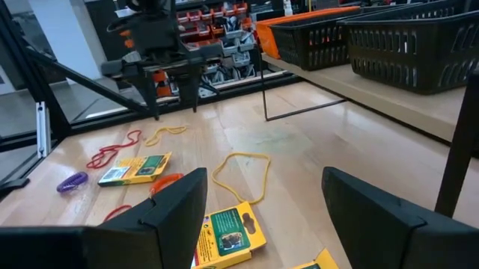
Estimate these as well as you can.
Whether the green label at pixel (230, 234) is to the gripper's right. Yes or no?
no

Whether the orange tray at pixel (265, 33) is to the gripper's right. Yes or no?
yes

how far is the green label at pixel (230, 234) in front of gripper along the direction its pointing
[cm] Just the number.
12.3

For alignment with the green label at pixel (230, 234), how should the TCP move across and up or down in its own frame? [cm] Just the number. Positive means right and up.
(-2.3, -14.4)

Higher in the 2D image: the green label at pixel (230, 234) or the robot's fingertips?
the robot's fingertips

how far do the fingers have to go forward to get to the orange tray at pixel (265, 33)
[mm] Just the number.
339

